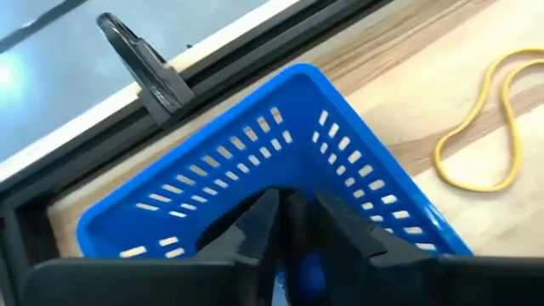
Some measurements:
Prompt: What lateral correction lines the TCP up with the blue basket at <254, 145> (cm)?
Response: That's 1.9 cm left.

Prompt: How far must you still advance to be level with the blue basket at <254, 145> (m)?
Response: Estimated 0.029 m.

